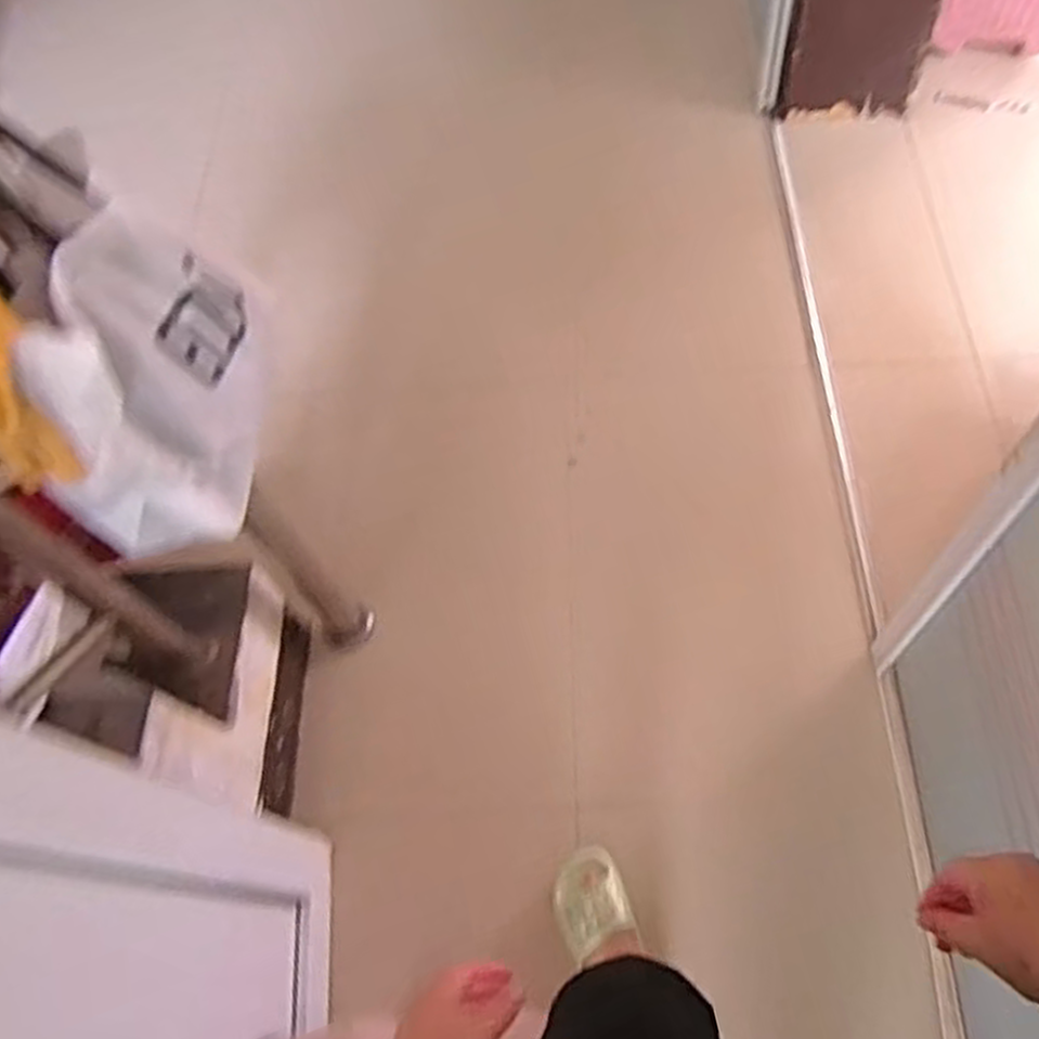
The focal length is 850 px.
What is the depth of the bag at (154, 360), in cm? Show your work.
Opposite edges: (134, 213), (134, 559)
Real size ~ 28.1 cm
Apparent size = 559 - 213 = 346 px
Distance from the camera = focal length * real size / apparent size = 850 * 28.1 / 346 = 69.0 cm
